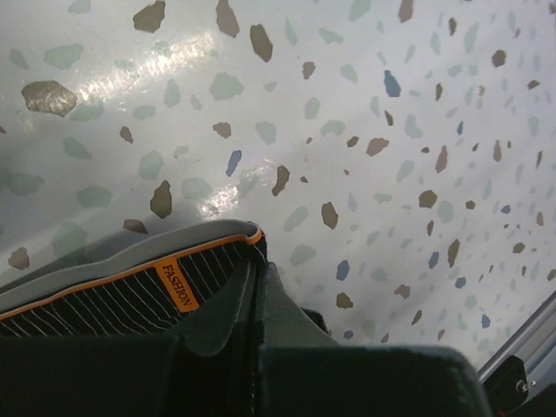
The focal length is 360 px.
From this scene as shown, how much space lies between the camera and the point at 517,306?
1.302 feet

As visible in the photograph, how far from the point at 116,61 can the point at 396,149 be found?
0.194 m

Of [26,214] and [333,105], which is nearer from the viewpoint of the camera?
[26,214]

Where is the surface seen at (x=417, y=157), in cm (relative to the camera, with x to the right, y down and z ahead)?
(10.9, -4.0, 27.8)

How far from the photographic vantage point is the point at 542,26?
0.318m

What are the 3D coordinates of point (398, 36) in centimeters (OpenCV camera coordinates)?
(8.4, -12.0, 24.7)

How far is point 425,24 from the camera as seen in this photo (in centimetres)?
25.6

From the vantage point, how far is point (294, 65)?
0.215m

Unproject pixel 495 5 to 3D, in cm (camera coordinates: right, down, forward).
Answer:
(17.6, -16.4, 28.5)

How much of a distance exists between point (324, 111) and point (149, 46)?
110 millimetres

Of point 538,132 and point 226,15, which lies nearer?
point 226,15

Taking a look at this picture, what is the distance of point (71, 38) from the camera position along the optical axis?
0.531 feet

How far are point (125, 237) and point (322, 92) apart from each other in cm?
14.7

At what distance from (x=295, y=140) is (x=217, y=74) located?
0.062m

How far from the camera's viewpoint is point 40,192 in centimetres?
16.8

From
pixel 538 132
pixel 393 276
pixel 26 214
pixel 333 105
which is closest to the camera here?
pixel 26 214

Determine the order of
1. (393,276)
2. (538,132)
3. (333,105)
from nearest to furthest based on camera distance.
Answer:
(333,105)
(393,276)
(538,132)

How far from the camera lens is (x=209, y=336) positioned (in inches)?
2.86

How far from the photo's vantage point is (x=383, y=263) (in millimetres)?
284

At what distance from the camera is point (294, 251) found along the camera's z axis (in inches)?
9.53
